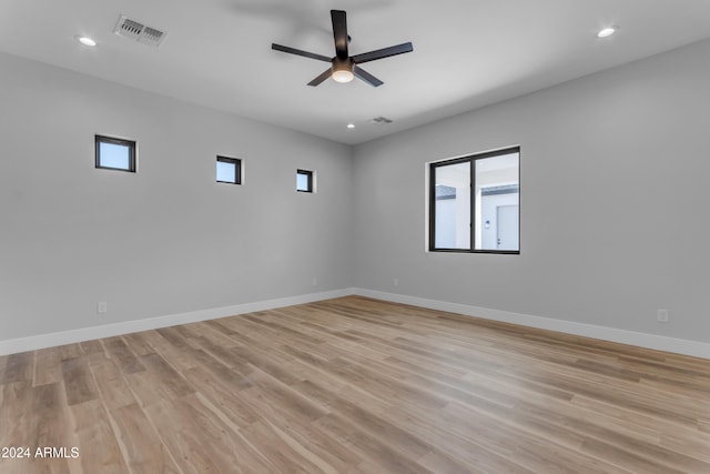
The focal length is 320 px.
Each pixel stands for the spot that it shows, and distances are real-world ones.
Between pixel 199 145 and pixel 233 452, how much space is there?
4.12m

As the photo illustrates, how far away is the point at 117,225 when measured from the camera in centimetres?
392

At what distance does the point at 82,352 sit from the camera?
330 cm

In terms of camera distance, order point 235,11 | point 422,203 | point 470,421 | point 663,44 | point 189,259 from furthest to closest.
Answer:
point 422,203, point 189,259, point 663,44, point 235,11, point 470,421

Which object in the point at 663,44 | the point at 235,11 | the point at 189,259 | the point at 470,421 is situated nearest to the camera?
the point at 470,421

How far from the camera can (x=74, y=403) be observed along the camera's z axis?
7.45 feet

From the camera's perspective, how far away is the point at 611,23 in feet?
9.26

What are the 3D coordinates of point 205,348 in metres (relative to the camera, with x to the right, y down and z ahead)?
(-1.60, 1.19, 3.41)

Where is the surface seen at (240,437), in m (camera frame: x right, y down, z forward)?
(-0.67, 1.17, 1.86)

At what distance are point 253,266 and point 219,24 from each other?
335 centimetres

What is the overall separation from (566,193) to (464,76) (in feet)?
6.21

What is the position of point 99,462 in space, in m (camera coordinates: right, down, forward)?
(-1.33, 1.17, 1.66)

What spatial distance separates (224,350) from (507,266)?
146 inches

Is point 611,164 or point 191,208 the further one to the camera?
point 191,208

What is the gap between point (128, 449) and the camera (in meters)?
1.77

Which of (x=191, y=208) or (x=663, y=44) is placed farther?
(x=191, y=208)

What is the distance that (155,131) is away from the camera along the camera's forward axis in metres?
4.22

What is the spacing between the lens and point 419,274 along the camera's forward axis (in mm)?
5488

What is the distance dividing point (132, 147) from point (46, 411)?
10.3 ft

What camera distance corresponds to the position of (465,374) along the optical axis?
271 centimetres

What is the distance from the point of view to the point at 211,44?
3119 mm

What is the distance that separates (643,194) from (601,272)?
927 mm

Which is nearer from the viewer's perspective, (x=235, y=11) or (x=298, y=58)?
(x=235, y=11)
